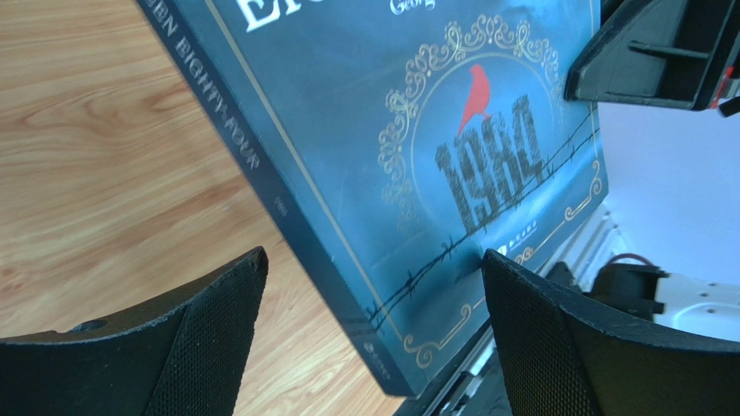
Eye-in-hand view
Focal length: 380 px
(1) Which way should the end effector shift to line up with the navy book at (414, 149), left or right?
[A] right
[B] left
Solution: [A]
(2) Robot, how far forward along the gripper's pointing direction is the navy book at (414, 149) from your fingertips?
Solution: 1.3 cm.
